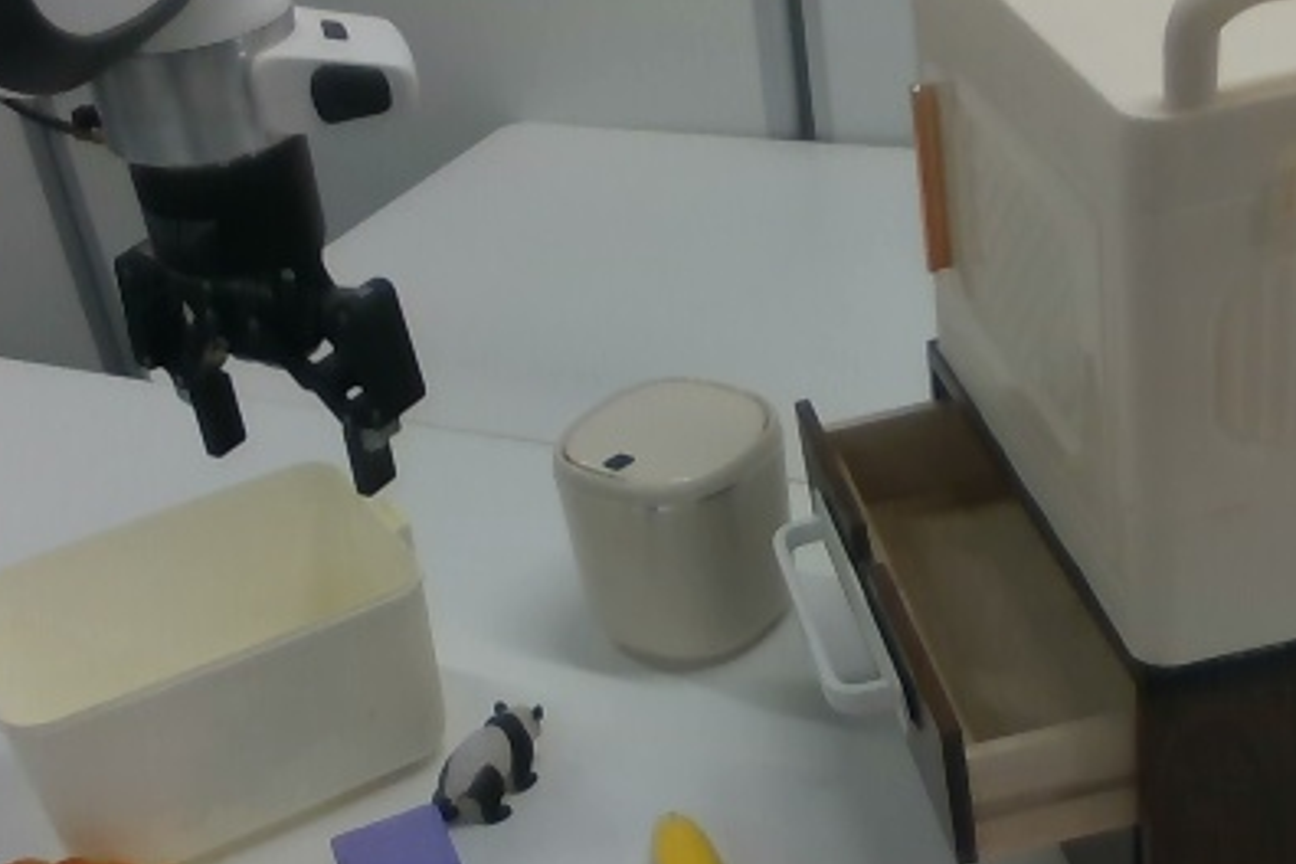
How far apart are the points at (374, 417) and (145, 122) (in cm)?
15.5
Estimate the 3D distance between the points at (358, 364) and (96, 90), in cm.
15.2
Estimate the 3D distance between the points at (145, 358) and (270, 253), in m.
0.125
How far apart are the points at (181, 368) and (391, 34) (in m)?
0.192
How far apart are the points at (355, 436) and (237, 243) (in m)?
0.103
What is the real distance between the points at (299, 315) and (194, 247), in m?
0.054
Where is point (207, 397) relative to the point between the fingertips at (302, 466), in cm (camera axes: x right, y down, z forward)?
-4.4, -3.2, -0.2
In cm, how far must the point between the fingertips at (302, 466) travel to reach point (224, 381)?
5.6
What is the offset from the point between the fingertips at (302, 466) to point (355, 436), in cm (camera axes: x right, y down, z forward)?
3.4, -1.0, -4.8
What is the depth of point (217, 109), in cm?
79.4
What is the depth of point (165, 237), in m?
0.838
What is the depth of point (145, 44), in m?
0.775
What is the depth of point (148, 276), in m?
0.904
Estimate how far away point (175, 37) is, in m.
0.775
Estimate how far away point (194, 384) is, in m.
0.926
